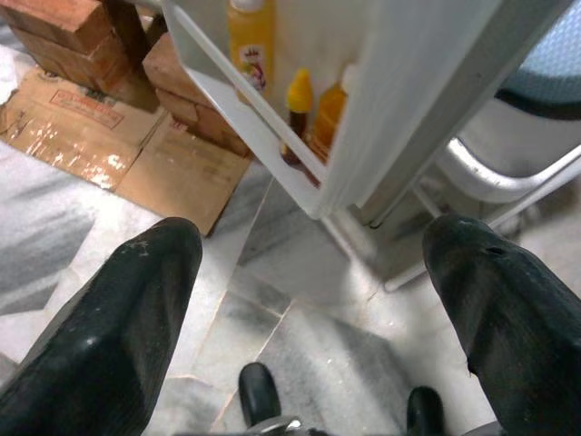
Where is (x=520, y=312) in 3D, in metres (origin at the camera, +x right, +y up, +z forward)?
(0.039, -0.016, 0.064)

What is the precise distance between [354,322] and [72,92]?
0.855 m

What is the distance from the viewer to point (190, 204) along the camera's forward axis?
31.97 inches

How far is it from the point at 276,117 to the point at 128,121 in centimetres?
60.0

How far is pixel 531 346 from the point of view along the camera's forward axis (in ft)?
0.204

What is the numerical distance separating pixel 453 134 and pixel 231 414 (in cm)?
60.2

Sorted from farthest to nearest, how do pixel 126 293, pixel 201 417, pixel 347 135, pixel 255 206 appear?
pixel 255 206
pixel 201 417
pixel 347 135
pixel 126 293

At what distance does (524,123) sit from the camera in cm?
41.3

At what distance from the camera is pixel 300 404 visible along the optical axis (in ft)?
2.222

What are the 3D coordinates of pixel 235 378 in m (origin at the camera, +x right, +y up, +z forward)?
(-0.105, -0.296, 0.690)

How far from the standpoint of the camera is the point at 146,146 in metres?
0.863

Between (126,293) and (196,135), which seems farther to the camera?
(196,135)

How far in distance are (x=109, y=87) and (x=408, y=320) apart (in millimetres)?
831

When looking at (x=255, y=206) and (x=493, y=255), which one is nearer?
(x=493, y=255)

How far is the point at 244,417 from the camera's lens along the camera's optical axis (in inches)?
25.65

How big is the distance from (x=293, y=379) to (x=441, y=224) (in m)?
0.667

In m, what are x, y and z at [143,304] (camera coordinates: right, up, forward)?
(-0.026, -0.015, 0.065)

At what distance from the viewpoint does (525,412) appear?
65 mm

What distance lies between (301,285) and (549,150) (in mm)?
484

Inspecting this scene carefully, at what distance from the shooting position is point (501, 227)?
0.812 m

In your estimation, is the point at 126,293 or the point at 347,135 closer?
the point at 126,293

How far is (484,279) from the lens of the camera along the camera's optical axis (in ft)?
0.242

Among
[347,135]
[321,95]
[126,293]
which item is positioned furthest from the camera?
[321,95]
